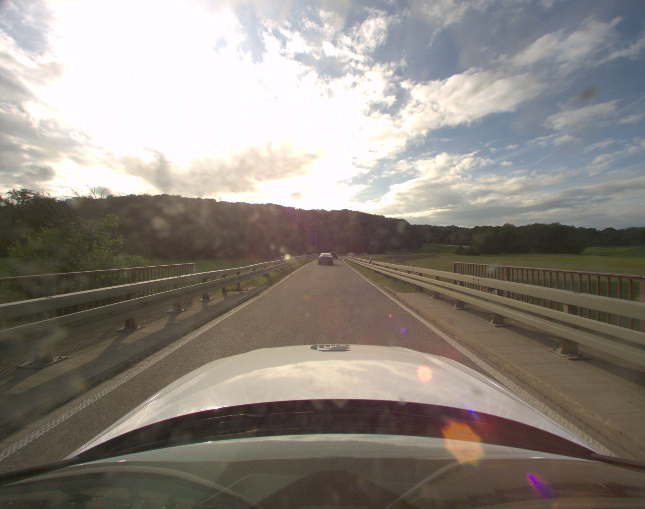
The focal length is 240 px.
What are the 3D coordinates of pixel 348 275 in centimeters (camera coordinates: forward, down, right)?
(1486, 138, 131)

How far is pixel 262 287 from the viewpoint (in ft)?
32.5

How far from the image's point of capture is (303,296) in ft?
26.3

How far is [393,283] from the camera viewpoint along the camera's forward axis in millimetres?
10518

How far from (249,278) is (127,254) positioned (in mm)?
10800

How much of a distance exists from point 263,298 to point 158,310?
2758 mm

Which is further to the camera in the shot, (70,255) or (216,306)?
(70,255)

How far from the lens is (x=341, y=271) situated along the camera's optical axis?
59.7ft

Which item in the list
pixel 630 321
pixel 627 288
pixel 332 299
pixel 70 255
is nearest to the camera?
pixel 332 299

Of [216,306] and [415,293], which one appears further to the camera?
[415,293]

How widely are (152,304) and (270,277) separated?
792 centimetres

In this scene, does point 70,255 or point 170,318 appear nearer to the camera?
point 170,318

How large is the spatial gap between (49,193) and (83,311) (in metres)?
12.9

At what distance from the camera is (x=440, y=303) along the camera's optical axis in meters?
6.08

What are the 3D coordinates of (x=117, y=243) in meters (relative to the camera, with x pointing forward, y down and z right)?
(12.84, -0.48, -11.17)

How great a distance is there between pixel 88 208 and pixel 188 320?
11.7 meters

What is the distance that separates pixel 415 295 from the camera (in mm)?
7241

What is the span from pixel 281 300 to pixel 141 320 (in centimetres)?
342

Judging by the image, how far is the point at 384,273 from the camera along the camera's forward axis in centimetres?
1380

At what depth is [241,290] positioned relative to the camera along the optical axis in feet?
29.8

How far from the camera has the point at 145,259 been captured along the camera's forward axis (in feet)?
51.3

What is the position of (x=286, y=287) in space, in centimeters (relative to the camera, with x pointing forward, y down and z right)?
(992, 140, -165)

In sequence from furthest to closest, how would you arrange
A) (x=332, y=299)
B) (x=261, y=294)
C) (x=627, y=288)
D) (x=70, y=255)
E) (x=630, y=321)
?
(x=627, y=288)
(x=630, y=321)
(x=70, y=255)
(x=261, y=294)
(x=332, y=299)
